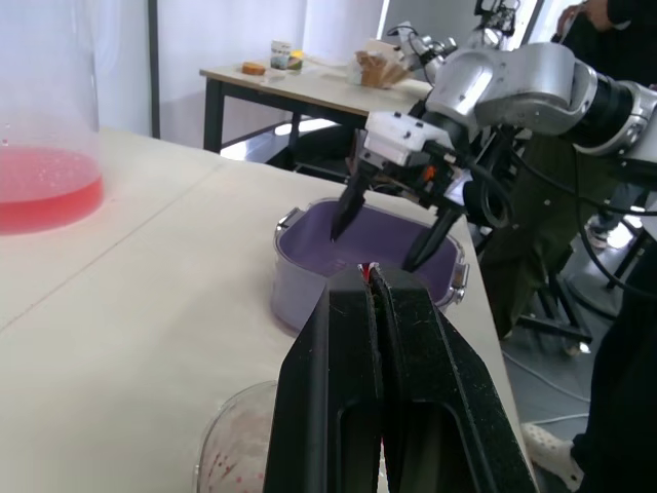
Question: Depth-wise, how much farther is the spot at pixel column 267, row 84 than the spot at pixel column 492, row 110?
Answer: approx. 882 millimeters

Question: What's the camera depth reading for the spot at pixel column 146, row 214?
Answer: approx. 473 millimeters

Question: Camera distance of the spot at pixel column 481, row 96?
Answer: approx. 315 millimeters

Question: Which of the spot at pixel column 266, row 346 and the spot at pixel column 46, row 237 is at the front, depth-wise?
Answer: the spot at pixel column 266, row 346

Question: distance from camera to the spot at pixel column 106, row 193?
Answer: approx. 497 millimeters

